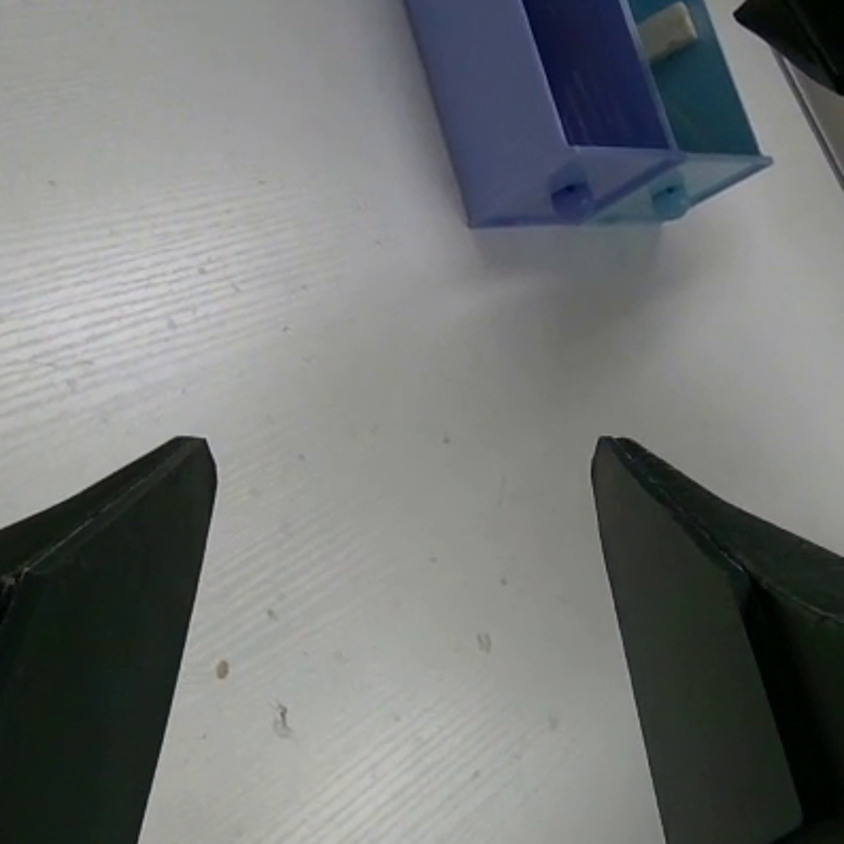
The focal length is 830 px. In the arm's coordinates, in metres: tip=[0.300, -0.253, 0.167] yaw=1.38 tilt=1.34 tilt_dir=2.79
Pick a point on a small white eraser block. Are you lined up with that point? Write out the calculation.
Small white eraser block: at (670, 30)
Going straight down, the gripper lands at: (157, 572)
Error right in the image ≈ 0.220 m
Error up in the image ≈ 0.294 m
Image right, in the arm's axes = (cos(yaw), sin(yaw)) = (cos(1.38), sin(1.38)) = (0.190, 0.982)
Image up, in the arm's axes = (-sin(yaw), cos(yaw)) = (-0.982, 0.190)
Move = error right × image right + error up × image up = 0.220 × (0.190, 0.982) + 0.294 × (-0.982, 0.190) = (-0.247, 0.272) m
Target = tip + move = (0.300, -0.253) + (-0.247, 0.272) = (0.053, 0.019) m
Length of the move = √((-0.247)² + 0.272²) = 0.367 m
Lined up (within 0.02 m)? 0.367 ≥ 0.02, so no
